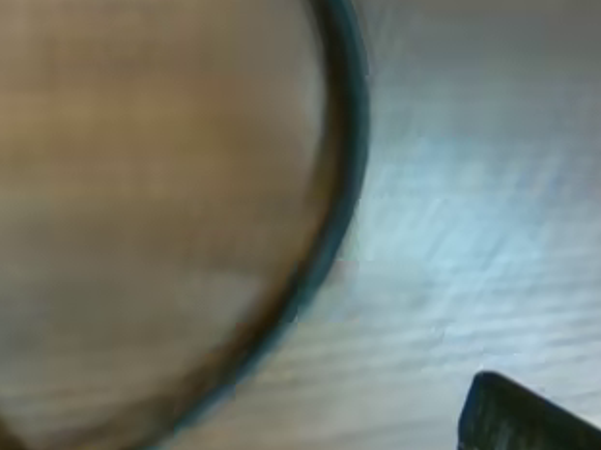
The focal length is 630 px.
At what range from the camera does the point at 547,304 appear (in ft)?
0.443

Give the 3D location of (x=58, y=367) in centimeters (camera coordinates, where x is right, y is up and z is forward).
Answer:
(-3.9, -2.4, 9.9)

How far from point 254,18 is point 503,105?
0.045m

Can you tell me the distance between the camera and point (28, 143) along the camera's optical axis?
0.078 m

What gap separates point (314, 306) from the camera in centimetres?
11.3

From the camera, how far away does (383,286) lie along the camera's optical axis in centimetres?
11.6

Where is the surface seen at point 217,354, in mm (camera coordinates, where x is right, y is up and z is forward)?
(-15, -22, 110)

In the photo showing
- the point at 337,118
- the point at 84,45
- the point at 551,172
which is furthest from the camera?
the point at 551,172

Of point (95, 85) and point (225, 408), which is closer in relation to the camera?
point (95, 85)

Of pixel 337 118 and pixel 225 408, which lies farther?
pixel 225 408

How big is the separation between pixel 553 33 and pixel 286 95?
0.042 m

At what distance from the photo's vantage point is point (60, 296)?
3.62 inches

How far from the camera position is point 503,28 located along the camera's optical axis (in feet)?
0.318

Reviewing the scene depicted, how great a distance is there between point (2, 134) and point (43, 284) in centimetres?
2.5

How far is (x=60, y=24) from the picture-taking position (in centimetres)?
7.2

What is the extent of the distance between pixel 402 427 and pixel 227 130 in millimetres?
82

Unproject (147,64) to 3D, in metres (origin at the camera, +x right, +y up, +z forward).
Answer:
(-0.020, 0.021, 0.079)

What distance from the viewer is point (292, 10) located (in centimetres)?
8.3

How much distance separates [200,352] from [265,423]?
0.082 ft

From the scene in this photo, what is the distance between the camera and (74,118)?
7.8cm

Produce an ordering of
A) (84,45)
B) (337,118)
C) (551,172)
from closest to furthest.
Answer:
(84,45)
(337,118)
(551,172)

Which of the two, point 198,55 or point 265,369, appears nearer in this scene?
point 198,55

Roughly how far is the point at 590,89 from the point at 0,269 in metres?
0.096
